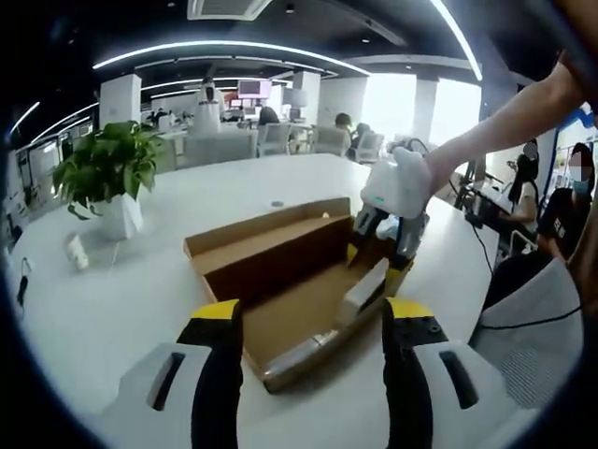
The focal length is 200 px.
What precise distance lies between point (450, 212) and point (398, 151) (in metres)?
0.69

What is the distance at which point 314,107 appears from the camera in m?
5.96

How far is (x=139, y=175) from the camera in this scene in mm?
321

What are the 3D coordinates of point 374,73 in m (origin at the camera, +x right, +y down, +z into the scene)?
(1.942, -4.147, 4.362)

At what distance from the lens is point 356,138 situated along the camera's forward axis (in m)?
2.97

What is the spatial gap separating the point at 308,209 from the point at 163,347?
0.45 meters

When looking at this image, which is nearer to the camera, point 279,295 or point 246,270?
point 246,270

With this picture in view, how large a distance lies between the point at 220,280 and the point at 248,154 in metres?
1.06

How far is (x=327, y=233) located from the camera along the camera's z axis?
1.152ft

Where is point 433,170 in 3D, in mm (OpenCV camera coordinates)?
(169, -62, 221)

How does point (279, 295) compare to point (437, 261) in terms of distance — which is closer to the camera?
point (279, 295)

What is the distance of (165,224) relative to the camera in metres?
0.45

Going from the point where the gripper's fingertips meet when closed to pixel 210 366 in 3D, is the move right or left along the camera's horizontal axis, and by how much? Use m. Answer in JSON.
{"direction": "left", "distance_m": 0.032}

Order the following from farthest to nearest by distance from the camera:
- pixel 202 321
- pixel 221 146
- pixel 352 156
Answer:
pixel 352 156 > pixel 221 146 > pixel 202 321

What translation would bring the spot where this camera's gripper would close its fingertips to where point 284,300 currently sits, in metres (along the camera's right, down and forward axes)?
(-0.033, 0.082, 0.172)

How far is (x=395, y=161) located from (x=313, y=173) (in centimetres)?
72.5

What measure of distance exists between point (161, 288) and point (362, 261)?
0.40 metres

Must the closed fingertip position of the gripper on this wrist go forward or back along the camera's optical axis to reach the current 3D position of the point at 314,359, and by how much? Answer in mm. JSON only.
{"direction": "forward", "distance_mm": 55}

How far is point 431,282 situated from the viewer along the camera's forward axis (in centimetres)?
34.1

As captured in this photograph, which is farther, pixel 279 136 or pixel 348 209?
pixel 279 136

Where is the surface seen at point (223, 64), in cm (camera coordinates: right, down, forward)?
(-242.0, -446.2, 409.9)

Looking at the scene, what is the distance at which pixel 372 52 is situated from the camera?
3.30 metres

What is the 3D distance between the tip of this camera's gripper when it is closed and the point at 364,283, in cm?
16.0

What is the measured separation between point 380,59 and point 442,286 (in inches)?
209.40

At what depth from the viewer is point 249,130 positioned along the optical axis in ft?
3.53

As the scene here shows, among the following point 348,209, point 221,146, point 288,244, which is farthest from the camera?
point 221,146

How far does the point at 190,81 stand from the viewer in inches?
171.47
